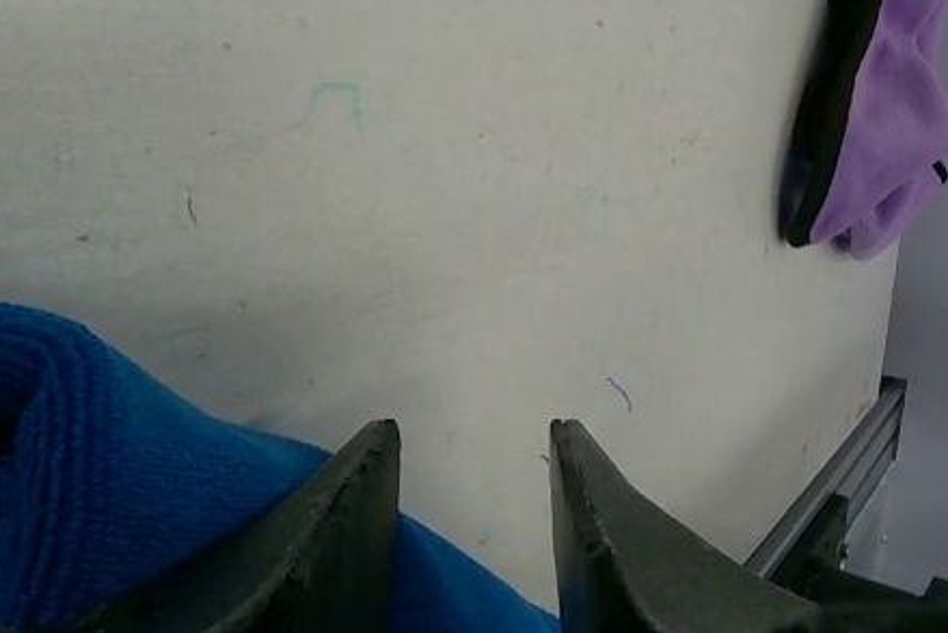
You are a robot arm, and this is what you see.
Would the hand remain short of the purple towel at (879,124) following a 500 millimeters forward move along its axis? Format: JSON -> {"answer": false}
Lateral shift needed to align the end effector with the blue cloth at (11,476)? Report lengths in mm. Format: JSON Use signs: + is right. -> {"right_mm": -51}
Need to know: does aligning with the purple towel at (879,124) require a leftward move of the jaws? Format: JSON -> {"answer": false}
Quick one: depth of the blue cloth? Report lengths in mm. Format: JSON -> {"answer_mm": 97}
